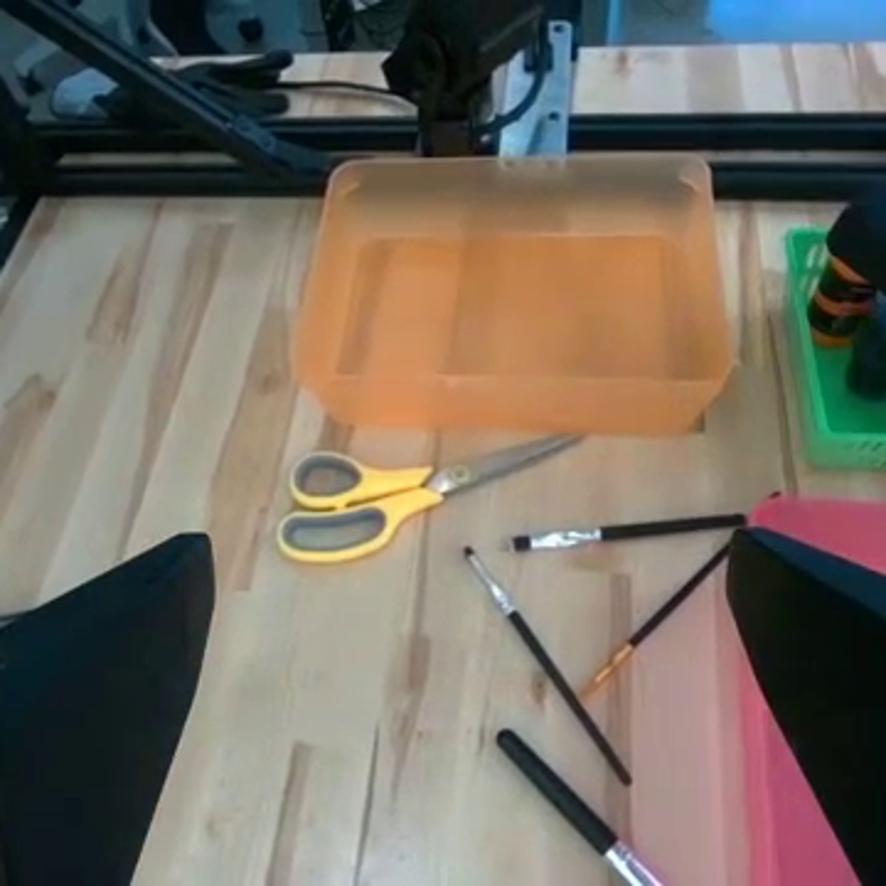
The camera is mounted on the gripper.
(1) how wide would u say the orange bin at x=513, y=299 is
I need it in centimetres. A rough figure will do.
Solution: Around 26 cm across.
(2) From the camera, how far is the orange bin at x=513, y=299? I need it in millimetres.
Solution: It's about 567 mm away.
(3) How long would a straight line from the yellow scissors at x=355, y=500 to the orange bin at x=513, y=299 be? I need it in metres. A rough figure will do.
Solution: It's about 0.19 m.
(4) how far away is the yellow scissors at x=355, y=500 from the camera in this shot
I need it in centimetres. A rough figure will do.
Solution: About 49 cm.
